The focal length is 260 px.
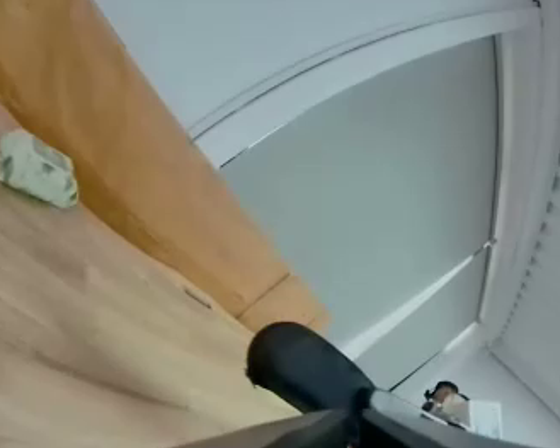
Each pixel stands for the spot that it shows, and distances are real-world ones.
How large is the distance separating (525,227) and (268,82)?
2177mm

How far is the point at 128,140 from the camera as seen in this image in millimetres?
575

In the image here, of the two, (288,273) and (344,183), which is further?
(344,183)

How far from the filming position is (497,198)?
5.186 feet

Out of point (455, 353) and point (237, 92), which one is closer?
point (237, 92)

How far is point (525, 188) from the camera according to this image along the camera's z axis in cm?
134.1

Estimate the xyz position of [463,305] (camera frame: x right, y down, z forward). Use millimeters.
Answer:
(2102, 884, 2353)

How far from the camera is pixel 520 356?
248.3cm

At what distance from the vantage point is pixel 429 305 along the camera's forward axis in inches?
76.50

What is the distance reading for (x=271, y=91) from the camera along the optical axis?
2.241 ft

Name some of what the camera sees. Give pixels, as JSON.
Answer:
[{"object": "glasses case", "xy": [298, 361]}]

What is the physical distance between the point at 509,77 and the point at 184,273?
182.5 centimetres

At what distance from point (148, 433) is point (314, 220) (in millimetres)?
959

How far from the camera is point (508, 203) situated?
1548mm

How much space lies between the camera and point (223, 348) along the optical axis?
0.630m

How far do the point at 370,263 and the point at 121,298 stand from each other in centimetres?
123.4

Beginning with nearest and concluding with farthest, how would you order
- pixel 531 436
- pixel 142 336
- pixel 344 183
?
pixel 142 336 → pixel 344 183 → pixel 531 436

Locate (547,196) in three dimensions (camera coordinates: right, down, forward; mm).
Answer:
(1998, -346, 1346)
